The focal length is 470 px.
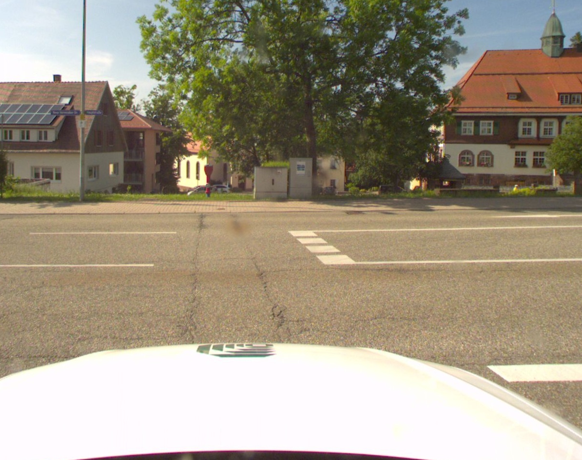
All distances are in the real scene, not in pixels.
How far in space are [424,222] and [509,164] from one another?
2077 inches

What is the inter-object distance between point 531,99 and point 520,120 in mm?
3177

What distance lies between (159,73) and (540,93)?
5459 cm

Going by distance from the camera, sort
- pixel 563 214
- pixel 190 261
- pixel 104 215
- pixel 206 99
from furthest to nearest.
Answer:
pixel 206 99 > pixel 563 214 > pixel 104 215 > pixel 190 261

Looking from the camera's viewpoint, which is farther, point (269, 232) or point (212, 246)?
point (269, 232)

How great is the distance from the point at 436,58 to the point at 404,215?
9.10 meters

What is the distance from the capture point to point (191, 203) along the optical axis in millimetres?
14888

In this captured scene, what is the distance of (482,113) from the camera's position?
57645 millimetres

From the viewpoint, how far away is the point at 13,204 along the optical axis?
14.1 metres

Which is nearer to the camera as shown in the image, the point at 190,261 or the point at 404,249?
the point at 190,261

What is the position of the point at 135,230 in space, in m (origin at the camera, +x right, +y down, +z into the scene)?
(-3.40, 0.03, 9.87)

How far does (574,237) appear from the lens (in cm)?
998

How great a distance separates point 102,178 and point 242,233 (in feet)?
118

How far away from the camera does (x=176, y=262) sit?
7.12m

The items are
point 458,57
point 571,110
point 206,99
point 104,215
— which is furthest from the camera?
point 571,110

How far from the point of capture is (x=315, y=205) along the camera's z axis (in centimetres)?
1491

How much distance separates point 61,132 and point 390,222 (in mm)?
34203

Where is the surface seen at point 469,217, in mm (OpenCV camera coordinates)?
(4462, -390, 12897)

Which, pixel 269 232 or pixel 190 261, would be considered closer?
pixel 190 261

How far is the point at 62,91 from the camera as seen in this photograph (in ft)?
130

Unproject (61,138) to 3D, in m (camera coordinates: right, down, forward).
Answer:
(-19.34, -7.42, 36.56)

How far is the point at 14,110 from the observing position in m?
37.7

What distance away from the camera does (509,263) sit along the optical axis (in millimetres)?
7568
